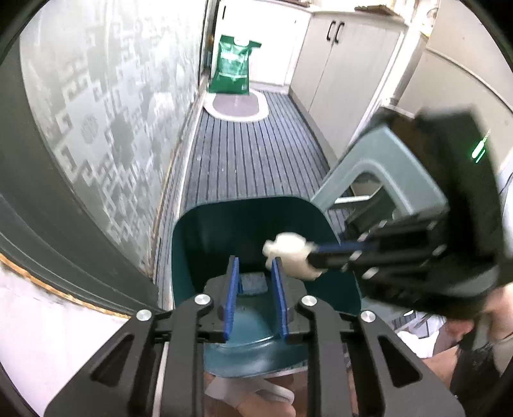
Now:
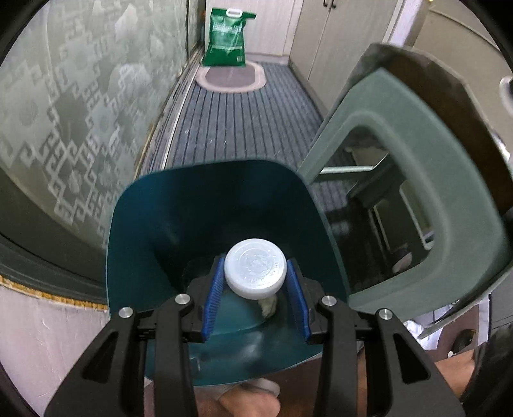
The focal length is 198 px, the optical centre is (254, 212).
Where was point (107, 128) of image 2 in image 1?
[145, 154]
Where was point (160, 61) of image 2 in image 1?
[181, 89]
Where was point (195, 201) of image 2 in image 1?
[232, 229]
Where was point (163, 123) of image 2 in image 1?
[180, 150]
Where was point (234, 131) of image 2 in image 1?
[243, 161]
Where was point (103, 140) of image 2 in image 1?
[142, 165]
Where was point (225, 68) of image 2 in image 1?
[230, 95]
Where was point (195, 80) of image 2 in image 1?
[203, 107]
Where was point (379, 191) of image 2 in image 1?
[373, 216]
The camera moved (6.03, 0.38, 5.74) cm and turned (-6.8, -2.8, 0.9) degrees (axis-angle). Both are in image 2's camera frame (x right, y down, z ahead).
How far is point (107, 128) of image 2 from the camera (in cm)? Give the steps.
Match in image 1: (145, 154)
Lens distortion: too large to triangulate
Depth by eye ≈ 22.8 cm
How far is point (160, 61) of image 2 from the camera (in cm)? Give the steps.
Match in image 1: (181, 89)
Lens distortion: too large to triangulate
Depth by eye ≈ 38.1 cm
